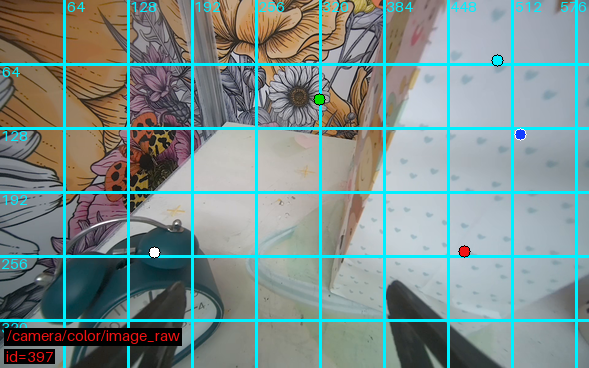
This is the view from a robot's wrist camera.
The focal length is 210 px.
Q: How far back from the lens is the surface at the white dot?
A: The camera is 5.0 inches from the surface at the white dot.
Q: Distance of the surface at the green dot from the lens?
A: That's 16.6 inches.
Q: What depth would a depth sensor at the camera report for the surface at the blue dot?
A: Maybe 3.2 inches.
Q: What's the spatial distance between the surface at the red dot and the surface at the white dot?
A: It comes to 7.2 inches.
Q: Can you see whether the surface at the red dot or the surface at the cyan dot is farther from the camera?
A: The surface at the red dot is deeper.
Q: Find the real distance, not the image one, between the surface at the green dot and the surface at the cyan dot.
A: I get 14.5 inches.
